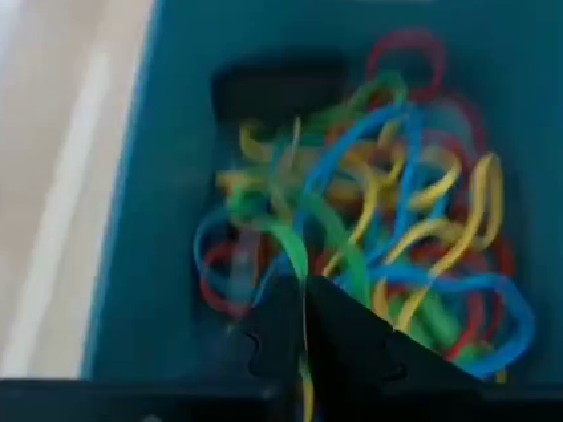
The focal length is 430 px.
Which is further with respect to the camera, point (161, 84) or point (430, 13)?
point (430, 13)

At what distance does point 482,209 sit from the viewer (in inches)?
6.82

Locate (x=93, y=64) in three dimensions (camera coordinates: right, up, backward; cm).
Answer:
(-9.8, 7.7, -22.2)

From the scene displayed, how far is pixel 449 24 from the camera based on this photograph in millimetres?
176

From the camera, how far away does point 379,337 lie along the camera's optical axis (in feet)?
0.237

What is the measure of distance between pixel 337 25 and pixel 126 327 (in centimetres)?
14.0

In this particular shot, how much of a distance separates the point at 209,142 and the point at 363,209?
6.9cm

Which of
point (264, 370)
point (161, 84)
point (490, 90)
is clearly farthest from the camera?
point (490, 90)

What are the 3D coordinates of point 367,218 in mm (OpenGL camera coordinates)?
(33, -3, -166)

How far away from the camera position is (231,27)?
16.6 centimetres

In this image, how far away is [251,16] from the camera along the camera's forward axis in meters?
0.166

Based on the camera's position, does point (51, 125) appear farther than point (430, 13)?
Yes

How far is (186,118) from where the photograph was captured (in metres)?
0.155

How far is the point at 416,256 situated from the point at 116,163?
14.2cm

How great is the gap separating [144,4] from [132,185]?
0.527 ft

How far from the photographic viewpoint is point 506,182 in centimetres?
18.2

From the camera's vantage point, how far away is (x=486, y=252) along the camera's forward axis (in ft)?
0.567
